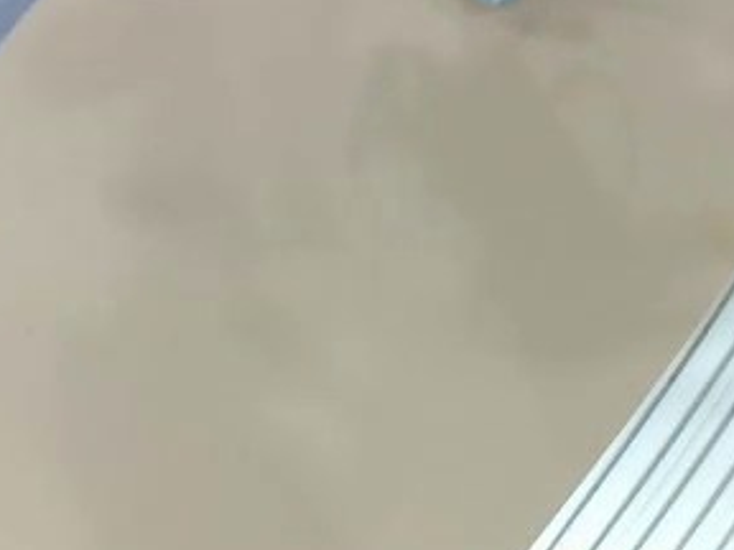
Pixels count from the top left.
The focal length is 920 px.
Query: Depth estimate for pixel (26,485), please. (Unit: inches) Digits only.
Result: 26.2
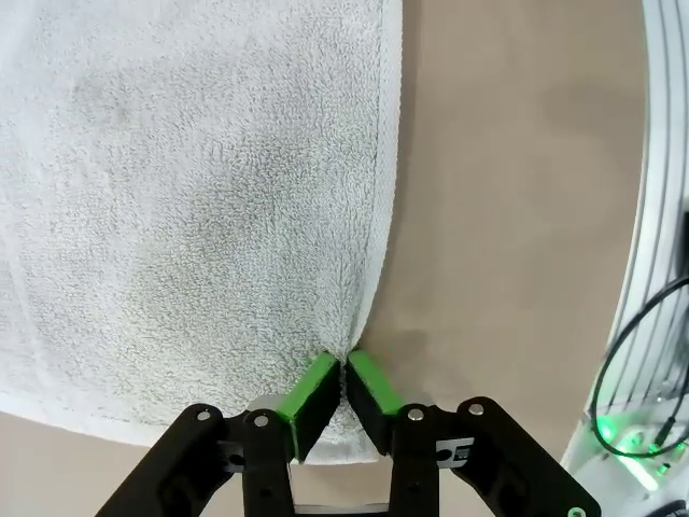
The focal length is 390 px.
Query: Depth estimate for pixel (548,133), please. (Unit: inches) Digits only.
Result: 5.0
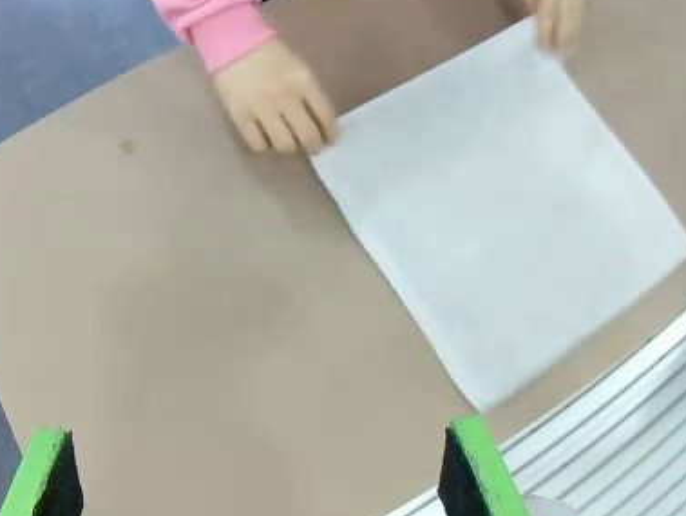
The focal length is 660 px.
Query: Depth estimate for pixel (495,337), please. (Unit: inches) Digits only.
Result: 26.3
